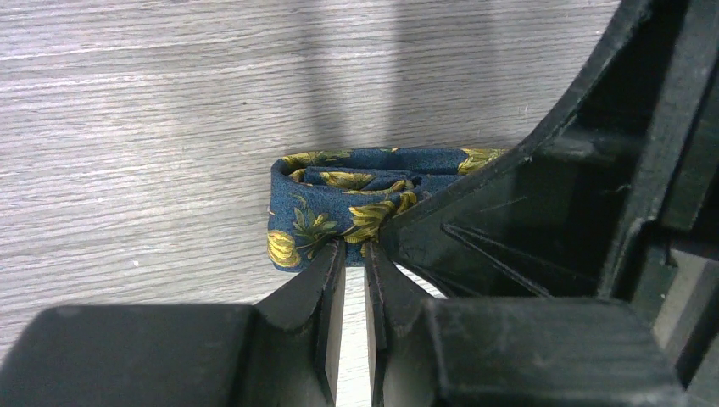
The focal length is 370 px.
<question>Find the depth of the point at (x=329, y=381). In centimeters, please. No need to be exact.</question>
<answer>about 10cm</answer>
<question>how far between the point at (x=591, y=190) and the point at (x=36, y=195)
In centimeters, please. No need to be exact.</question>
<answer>about 19cm</answer>
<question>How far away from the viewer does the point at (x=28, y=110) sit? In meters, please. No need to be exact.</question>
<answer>about 0.13m</answer>
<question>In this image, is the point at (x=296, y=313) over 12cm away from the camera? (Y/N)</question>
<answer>N</answer>
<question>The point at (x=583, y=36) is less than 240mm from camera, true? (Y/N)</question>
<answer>Y</answer>
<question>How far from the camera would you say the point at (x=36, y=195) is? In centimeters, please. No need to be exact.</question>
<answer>about 14cm</answer>
